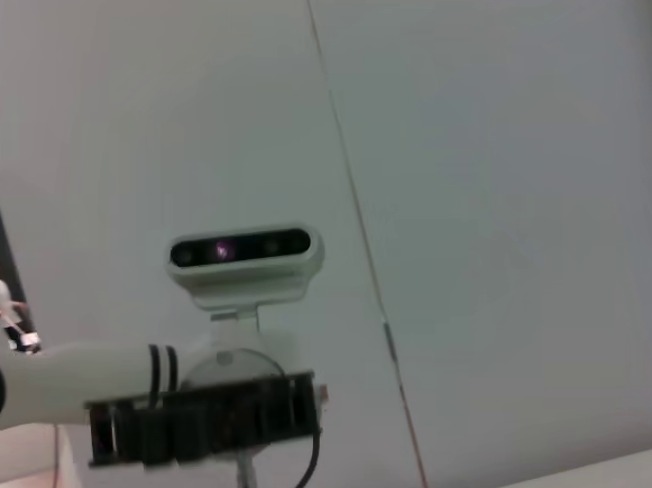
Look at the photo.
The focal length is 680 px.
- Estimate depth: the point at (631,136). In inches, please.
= 30.4
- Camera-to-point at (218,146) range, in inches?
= 29.5
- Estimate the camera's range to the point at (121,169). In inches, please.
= 29.4
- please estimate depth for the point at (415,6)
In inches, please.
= 29.6
